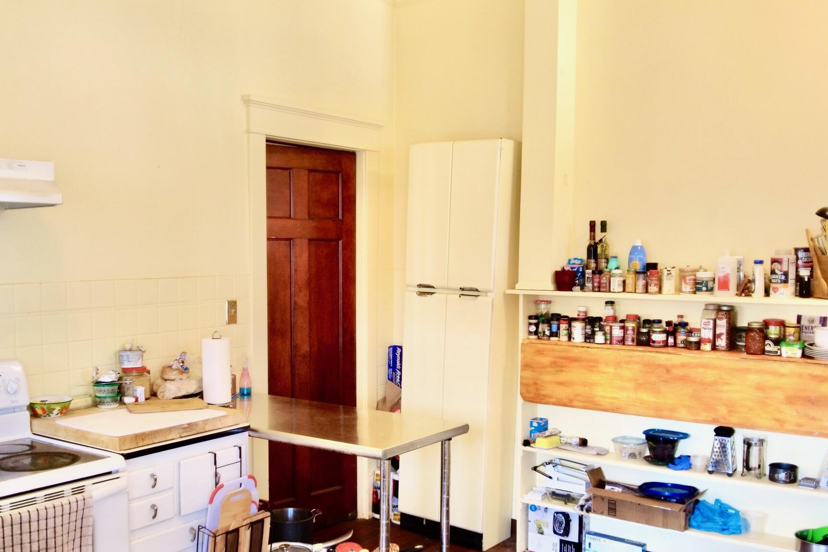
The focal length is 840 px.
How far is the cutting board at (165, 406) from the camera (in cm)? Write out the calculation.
Opposite edges: (124, 405), (207, 404)
True span ~ 34.8 cm
Span in the image = sqrt((207 - 124)**2 + (405 - 404)**2) = 83 px
Distance from the camera = focal length * true span / span in the image = 840 * 34.8 / 83 = 352.2 cm
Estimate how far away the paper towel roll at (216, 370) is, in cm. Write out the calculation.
Opposite edges: (217, 335), (216, 404)
True span ~ 32.6 cm
Span in the image = sqrt((217 - 216)**2 + (404 - 335)**2) = 69 px
Distance from the camera = focal length * true span / span in the image = 840 * 32.6 / 69 = 396.9 cm
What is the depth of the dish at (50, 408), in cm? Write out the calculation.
Opposite edges: (28, 408), (70, 404)
True span ~ 16.7 cm
Span in the image = sqrt((70 - 28)**2 + (408 - 404)**2) = 42 px
Distance from the camera = focal length * true span / span in the image = 840 * 16.7 / 42 = 334.0 cm
